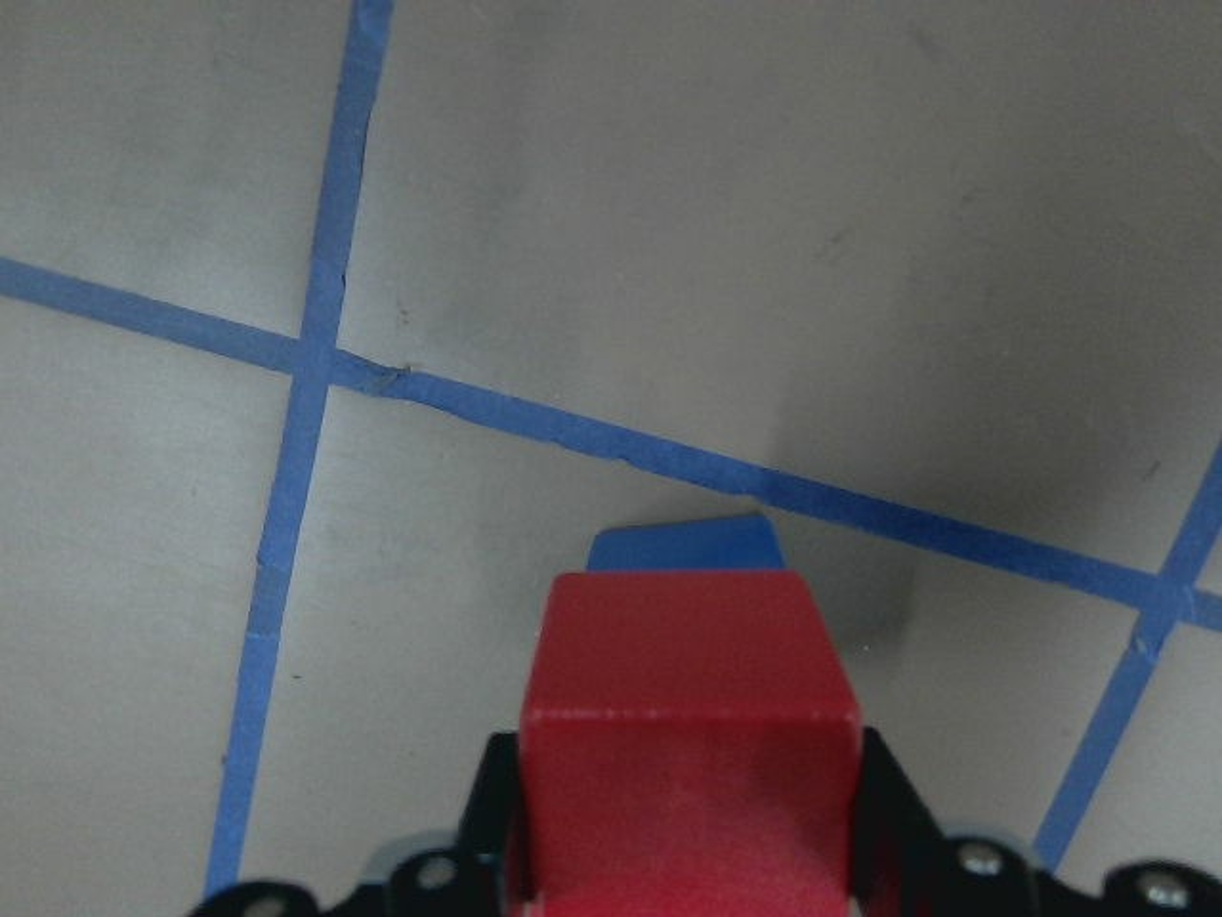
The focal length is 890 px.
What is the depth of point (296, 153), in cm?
22.4
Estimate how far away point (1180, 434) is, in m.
0.225
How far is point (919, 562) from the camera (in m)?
0.239
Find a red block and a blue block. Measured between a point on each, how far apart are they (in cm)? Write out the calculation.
Red block: pixel (686, 734), depth ≈ 13.1 cm
Blue block: pixel (682, 551), depth ≈ 22.2 cm
Offset in the image plane ≈ 1.9 cm
Depth offset = 22.2 − 13.1 = 9.1 cm
Distance = √(offset in the image plane² + depth offset²) = √(1.9² + 9.1²) = 9.3 cm
